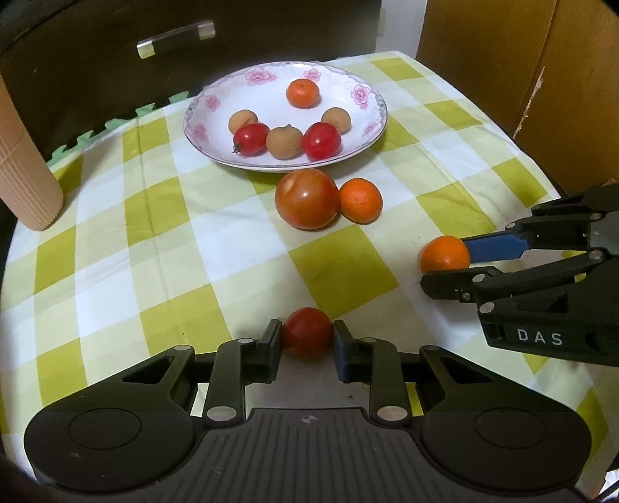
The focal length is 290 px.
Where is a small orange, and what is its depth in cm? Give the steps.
Position in the image: (359, 196)
Opposite edges: (361, 178), (361, 223)
Size in the image = 223 - 178 = 45 px
True size ≈ 3.2 cm
Depth = focal length · true size / size in the image = 290 · 3.2 / 45 = 20.6 cm
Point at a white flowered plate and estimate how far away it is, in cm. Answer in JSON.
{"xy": [256, 88], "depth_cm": 27.6}
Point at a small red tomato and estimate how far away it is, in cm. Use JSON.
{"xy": [321, 140], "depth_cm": 20.8}
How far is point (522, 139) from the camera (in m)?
0.551
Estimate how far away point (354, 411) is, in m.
0.062
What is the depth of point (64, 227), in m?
0.202
